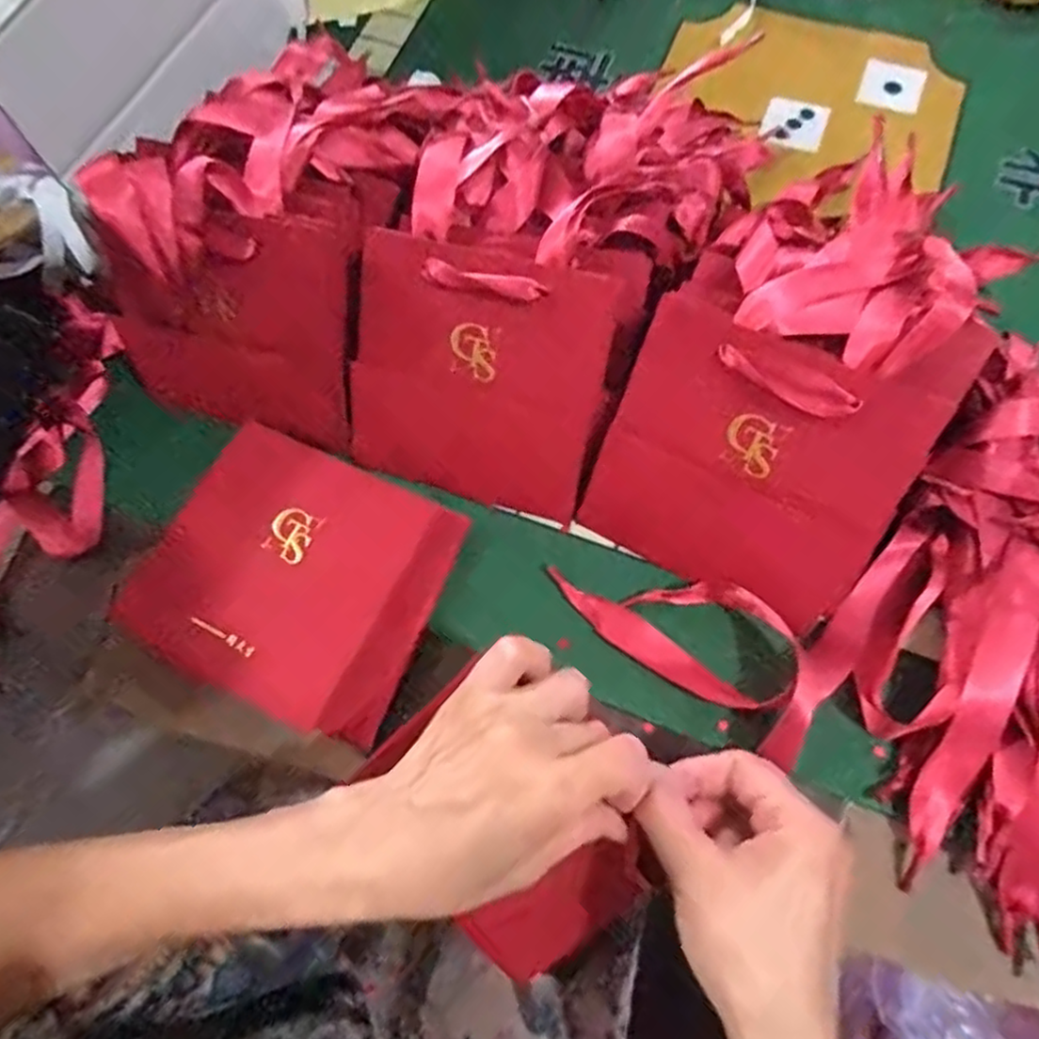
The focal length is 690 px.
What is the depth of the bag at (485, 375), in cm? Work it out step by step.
Edge pixels: (356, 337), (606, 398)
Real size ≈ 14.3 cm
Size in pixels = √((606 - 356)² + (398 - 337)²) = 257 px
Depth = focal length · real size / size in pixels = 690 · 14.3 / 257 = 38.4 cm
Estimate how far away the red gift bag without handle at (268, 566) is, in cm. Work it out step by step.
Edge pixels: (138, 561), (401, 678)
Real size ≈ 16.4 cm
Size in pixels = √((401 - 138)² + (678 - 561)²) = 288 px
Depth = focal length · real size / size in pixels = 690 · 16.4 / 288 = 39.3 cm
